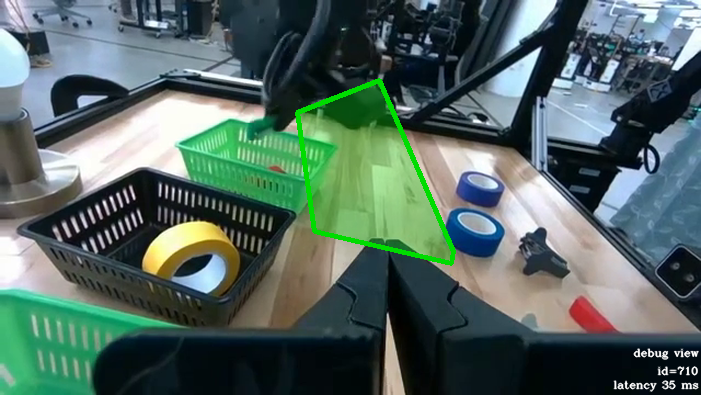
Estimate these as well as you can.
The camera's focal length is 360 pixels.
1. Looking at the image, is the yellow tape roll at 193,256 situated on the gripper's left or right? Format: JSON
{"estimate": "left"}
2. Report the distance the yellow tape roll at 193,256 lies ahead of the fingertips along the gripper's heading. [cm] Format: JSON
{"estimate_cm": 12.7}
